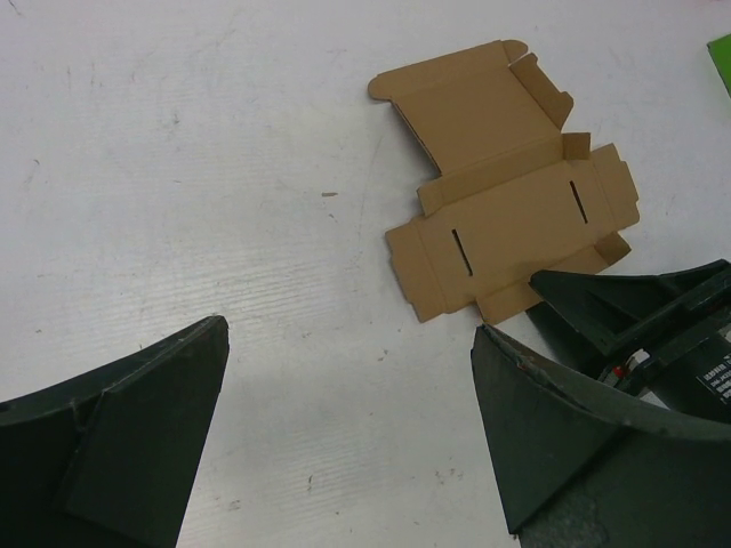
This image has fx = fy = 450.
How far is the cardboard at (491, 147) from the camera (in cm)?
38.8
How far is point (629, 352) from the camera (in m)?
0.29
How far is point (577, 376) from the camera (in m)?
0.10
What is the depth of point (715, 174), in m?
0.44
